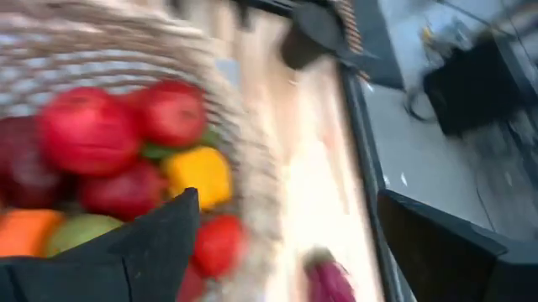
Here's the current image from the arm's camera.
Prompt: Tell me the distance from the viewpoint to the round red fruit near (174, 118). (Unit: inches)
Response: 11.2in

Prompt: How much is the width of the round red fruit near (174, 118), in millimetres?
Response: 68mm

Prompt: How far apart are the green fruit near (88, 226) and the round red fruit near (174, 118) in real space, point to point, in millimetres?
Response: 126mm

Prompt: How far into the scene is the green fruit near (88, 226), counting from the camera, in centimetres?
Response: 23.9cm

